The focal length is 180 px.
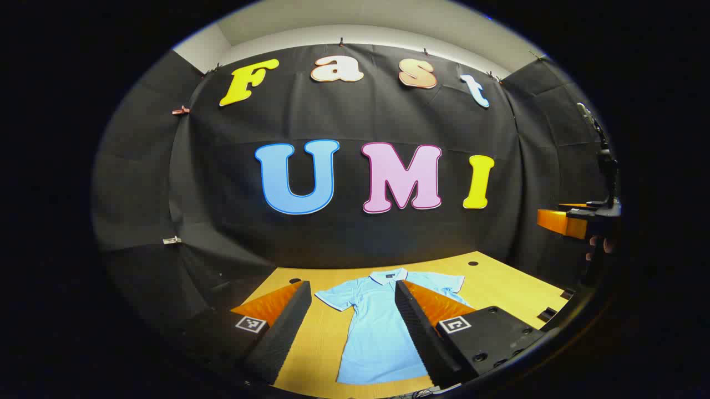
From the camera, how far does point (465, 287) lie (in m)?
0.519

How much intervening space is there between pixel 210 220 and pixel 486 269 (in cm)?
128.9

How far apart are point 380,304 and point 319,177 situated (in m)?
0.563

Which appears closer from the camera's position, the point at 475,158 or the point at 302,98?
the point at 302,98

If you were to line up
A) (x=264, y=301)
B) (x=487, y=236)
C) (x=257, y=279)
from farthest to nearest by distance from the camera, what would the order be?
(x=487, y=236) > (x=257, y=279) > (x=264, y=301)

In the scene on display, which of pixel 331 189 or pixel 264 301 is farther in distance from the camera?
pixel 331 189

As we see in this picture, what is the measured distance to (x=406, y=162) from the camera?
2.277 feet

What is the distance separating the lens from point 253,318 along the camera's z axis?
0.220ft

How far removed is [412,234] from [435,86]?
2.812 ft

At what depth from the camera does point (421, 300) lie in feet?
0.352

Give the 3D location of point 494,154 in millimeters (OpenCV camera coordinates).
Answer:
(722, -297, 713)

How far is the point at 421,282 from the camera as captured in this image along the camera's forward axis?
2.080 feet

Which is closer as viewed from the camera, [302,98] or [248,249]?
[302,98]

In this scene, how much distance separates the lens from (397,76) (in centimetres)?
64.6

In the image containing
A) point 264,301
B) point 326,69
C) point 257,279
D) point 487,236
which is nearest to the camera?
point 264,301

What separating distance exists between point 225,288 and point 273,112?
93.9 cm

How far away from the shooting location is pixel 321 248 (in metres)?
0.753

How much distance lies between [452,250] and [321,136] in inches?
33.80

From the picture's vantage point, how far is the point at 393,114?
66.6 centimetres

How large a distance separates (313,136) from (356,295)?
2.319ft

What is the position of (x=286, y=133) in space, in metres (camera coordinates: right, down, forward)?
(-0.287, -0.315, 0.626)

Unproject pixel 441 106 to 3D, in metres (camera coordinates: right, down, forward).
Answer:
(0.399, -0.527, 0.671)

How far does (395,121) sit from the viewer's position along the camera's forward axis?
67.0 cm
